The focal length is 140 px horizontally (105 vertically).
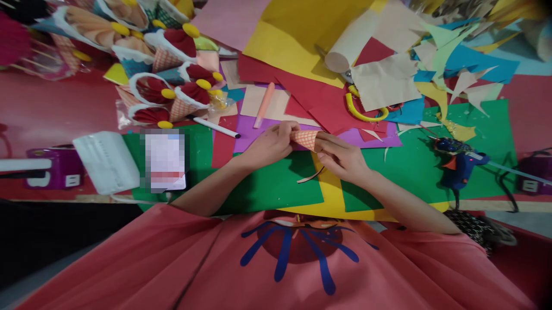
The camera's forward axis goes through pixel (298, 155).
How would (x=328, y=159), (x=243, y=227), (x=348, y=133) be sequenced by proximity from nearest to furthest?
(x=328, y=159), (x=243, y=227), (x=348, y=133)

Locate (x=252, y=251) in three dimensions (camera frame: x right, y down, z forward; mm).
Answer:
(-58, 160, 172)

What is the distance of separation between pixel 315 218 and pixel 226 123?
1.086 ft

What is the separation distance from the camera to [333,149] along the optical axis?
0.192 m

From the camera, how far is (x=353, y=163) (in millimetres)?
191

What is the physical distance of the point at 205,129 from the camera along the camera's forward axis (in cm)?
28.3

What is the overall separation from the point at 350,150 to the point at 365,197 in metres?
0.166

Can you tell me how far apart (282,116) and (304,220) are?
0.291 metres

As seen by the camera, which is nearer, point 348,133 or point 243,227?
point 243,227

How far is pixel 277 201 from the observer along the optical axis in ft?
0.932

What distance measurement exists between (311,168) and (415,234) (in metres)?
0.242

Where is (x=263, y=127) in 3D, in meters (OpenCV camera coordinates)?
(-0.072, -0.074, 0.278)

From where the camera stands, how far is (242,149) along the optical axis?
279mm

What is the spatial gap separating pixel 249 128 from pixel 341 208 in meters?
0.291

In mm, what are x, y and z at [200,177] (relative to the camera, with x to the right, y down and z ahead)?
(-202, 62, 281)

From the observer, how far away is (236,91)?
0.277m

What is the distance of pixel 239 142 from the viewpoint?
0.915ft

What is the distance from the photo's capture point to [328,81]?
0.900 feet

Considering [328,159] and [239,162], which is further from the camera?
[239,162]

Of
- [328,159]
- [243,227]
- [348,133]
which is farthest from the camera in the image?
[348,133]

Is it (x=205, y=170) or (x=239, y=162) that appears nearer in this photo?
(x=239, y=162)

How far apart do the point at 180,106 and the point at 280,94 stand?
0.179m

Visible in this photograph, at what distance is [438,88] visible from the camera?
0.277 metres
